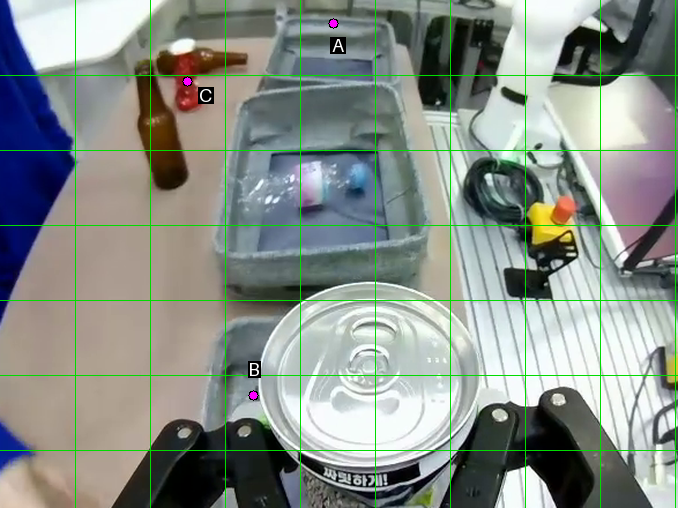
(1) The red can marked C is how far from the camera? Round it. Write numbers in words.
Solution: Sixty-five centimetres.
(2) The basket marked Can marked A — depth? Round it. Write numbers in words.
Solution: Seventy-eight centimetres.
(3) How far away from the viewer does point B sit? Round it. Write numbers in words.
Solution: Thirty-nine centimetres.
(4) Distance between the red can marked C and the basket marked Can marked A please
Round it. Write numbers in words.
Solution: Thirty-three centimetres.
